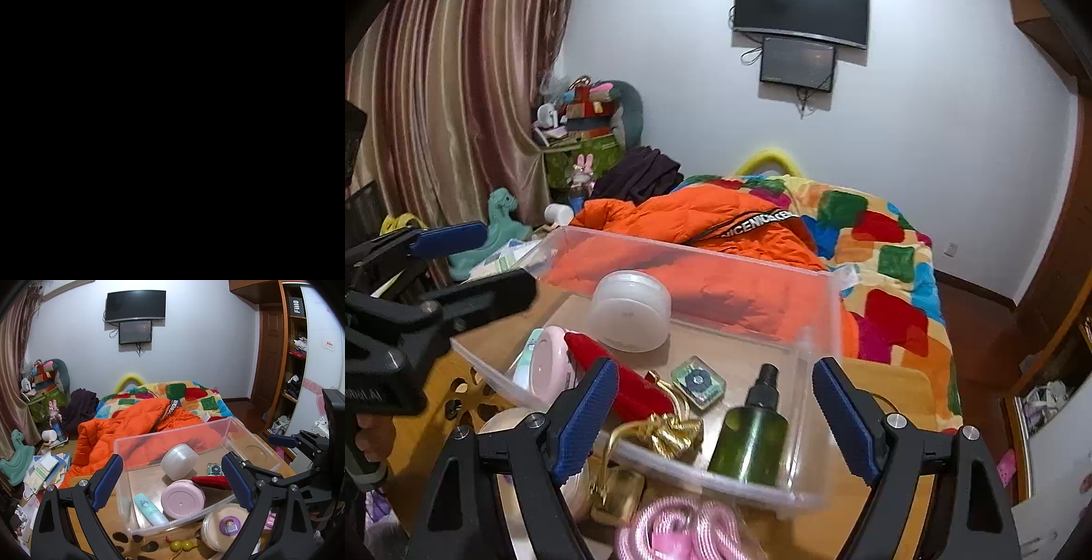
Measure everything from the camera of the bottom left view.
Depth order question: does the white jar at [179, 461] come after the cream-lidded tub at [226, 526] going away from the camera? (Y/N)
Y
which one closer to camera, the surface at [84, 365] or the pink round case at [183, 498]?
the pink round case at [183, 498]
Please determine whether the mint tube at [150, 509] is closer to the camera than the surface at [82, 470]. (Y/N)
Y
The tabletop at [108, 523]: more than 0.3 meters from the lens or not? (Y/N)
N
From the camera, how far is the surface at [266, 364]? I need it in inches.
66.4 inches
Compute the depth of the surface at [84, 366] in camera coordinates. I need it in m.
1.310 meters
